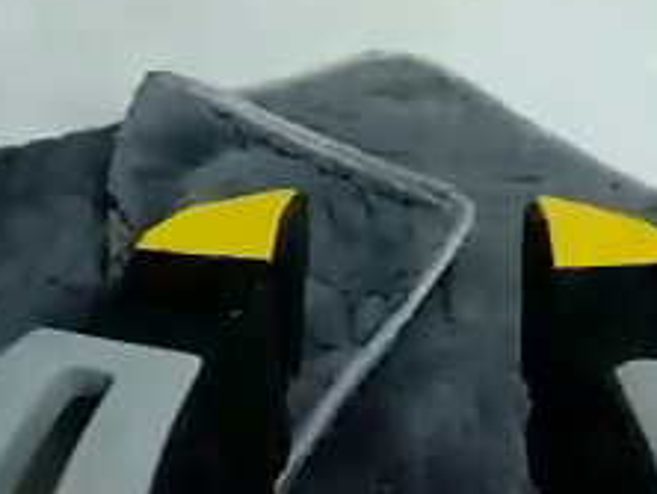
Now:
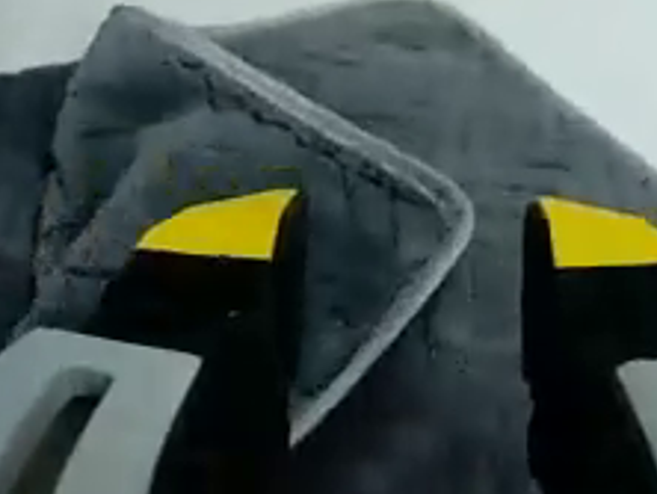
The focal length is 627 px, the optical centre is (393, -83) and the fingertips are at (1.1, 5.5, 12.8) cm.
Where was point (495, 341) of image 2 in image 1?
[496, 341]
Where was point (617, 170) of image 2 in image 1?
[590, 178]
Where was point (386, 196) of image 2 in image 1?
[398, 203]
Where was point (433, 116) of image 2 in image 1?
[425, 151]
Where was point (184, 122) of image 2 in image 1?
[222, 162]
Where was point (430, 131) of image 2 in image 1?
[424, 160]
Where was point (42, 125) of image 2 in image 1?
[96, 175]
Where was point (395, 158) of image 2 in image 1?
[401, 175]
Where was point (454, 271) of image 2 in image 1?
[451, 271]
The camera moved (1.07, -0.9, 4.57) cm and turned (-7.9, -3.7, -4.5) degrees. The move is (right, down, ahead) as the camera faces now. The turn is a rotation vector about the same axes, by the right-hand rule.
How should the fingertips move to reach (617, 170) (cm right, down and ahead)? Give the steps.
In image 1: (590, 178)
Lens distortion: significant, but it mostly cancels in the depth
With the camera's turn undone = (590, 178) rotated by (7.9, 3.7, 4.5) degrees = (607, 101)
Disparity in y = 101 − 170 = -69 px
Pixels from centre = 101 − (-83) = 184 px
Depth = (focal length × move down − pixels from centre × move ahead) ÷ disparity = (627 × (-0.9) − 184 × 4.57) ÷ (-69) = (-564.3 − 840.88) ÷ (-69) = -1405.18 ÷ (-69) = 20.4 cm
Right of the camera ≈ 8.1 cm
Down from the camera ≈ 9.1 cm
Offset = (right, down, depth) − fingertips = (8.1, 9.1, 20.4) − (1.1, 5.5, 12.8) = (7.0, 3.6, 7.6) cm
If I closed now, would that point be between the fingertips? no
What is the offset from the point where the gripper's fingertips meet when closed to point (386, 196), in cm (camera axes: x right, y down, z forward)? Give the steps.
In image 1: (398, 203)
Lens distortion: significant, but it mostly cancels in the depth
With the camera's turn undone = (398, 203) rotated by (7.9, 3.7, 4.5) degrees = (419, 106)
Disparity in y = 106 − 196 = -90 px
Pixels from centre = 106 − (-83) = 189 px
Depth = (focal length × move down − pixels from centre × move ahead) ÷ disparity = (627 × (-0.9) − 189 × 4.57) ÷ (-90) = (-564.3 − 863.73) ÷ (-90) = -1428.03 ÷ (-90) = 15.9 cm
Right of the camera ≈ -0.2 cm
Down from the camera ≈ 7.6 cm
Offset = (right, down, depth) − fingertips = (-0.2, 7.6, 15.9) − (1.1, 5.5, 12.8) = (-1.3, 2.1, 3.1) cm
If I closed now, would that point be between the fingertips? no
